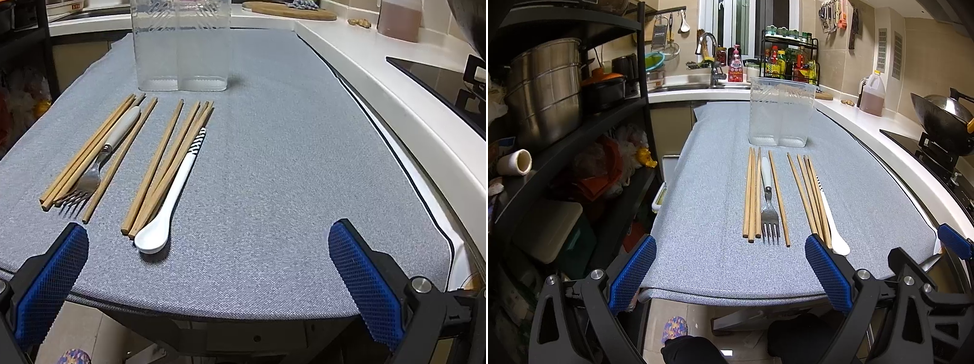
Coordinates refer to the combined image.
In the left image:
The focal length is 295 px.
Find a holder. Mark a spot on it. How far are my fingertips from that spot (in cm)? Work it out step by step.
Where the fingertips would meet: pixel (210, 225), depth: about 12.9 cm
Holder: pixel (180, 41), depth: about 41.8 cm
Forward = object depth - fingertip depth = 41.8 - 12.9 = 28.9 cm
Right of the fingertips: about -4.3 cm
Down from the fingertips: about -18.9 cm
Straight-line distance = sqrt(forward^2 + right^2 + down^2) = sqrt(28.9^2 + (-4.3)^2 + (-18.9)^2) = 34.8 cm
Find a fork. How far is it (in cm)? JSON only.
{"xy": [96, 173], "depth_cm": 27.5}
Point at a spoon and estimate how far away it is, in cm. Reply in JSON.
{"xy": [168, 209], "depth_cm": 23.5}
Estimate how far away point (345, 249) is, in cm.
9.3
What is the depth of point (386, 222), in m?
0.22
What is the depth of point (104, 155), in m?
0.30
